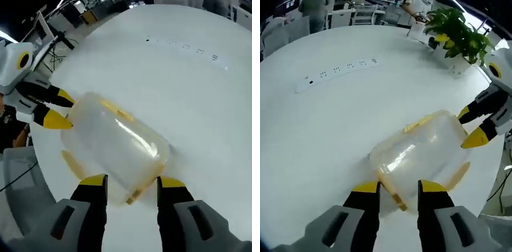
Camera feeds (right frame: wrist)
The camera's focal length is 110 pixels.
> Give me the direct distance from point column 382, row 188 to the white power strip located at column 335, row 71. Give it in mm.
My estimate is 326 millimetres.
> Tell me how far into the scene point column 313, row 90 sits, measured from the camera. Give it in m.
0.24 metres from the camera.
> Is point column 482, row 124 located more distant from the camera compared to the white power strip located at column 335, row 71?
no
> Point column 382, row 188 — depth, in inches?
Point column 382, row 188 sits about 7 inches away.
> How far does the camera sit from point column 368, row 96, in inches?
I'd say 10 inches.
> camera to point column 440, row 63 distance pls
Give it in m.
Looks like 0.46 metres.
